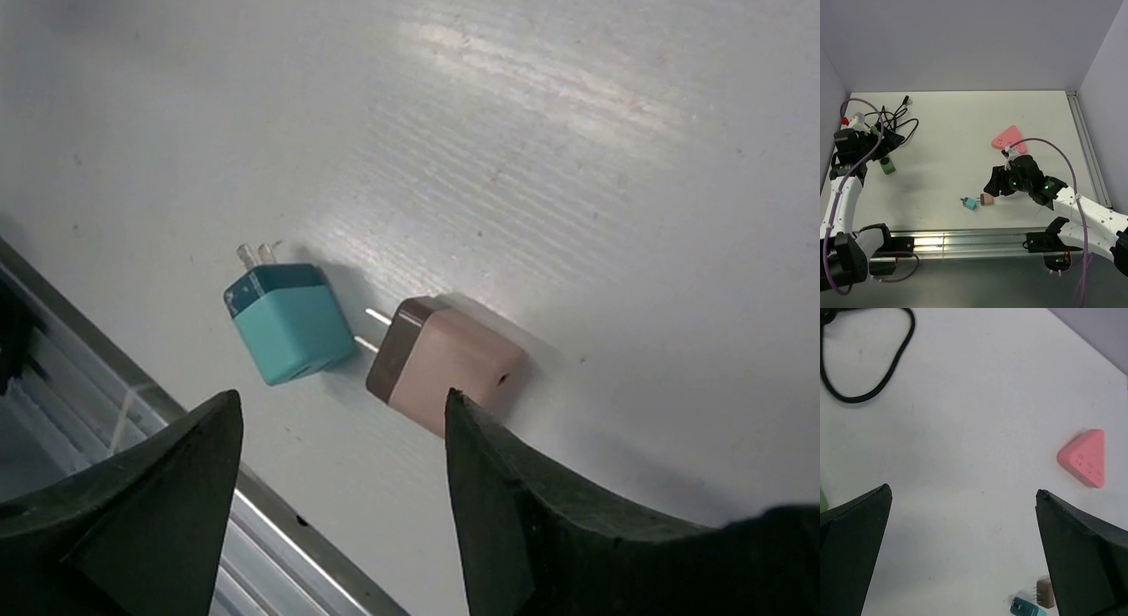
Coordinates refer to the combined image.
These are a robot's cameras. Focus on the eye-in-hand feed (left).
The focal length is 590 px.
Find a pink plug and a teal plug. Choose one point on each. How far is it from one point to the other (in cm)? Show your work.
Pink plug: at (445, 371), depth: about 20.7 cm
Teal plug: at (290, 322), depth: about 22.9 cm
Offset across the image: about 6.0 cm
Depth offset = 22.9 - 20.7 = 2.2 cm
Straight-line distance = sqrt(offset across the image^2 + depth offset^2) = sqrt(6.0^2 + 2.2^2) = 6.4 cm
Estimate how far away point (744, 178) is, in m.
0.18
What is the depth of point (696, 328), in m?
0.19
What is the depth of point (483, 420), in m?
0.12
